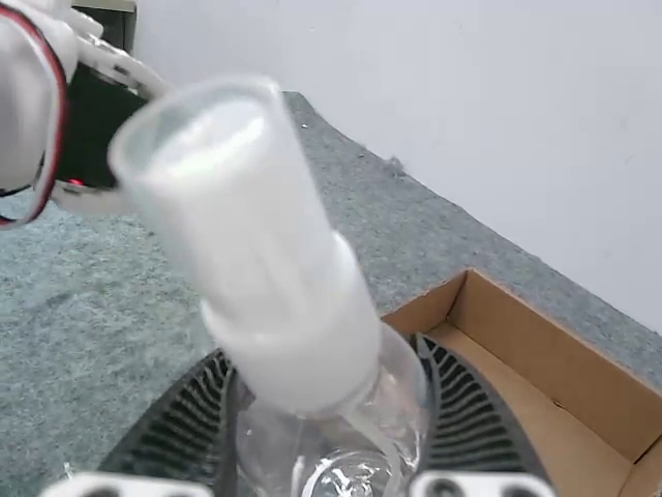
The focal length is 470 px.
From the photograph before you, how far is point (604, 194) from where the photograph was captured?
45.5 cm

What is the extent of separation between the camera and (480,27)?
510 millimetres

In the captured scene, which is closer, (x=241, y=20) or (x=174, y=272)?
(x=174, y=272)

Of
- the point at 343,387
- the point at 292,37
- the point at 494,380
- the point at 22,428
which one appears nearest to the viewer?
the point at 343,387

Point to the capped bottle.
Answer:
(270,281)

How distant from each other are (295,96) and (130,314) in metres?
0.552

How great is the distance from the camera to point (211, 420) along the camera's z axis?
0.093 m

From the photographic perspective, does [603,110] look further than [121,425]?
Yes

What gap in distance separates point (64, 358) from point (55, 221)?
152mm

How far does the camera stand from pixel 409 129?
0.617m

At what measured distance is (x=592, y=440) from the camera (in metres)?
0.315

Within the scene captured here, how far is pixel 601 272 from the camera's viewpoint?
0.474m

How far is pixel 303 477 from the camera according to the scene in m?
0.097

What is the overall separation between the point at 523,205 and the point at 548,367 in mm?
238

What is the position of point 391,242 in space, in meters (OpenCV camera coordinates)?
(0.052, -0.007, 0.472)

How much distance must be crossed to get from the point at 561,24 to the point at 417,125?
0.201 m

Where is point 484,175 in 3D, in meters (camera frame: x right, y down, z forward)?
(0.169, -0.087, 0.550)

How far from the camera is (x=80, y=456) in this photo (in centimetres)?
22.7
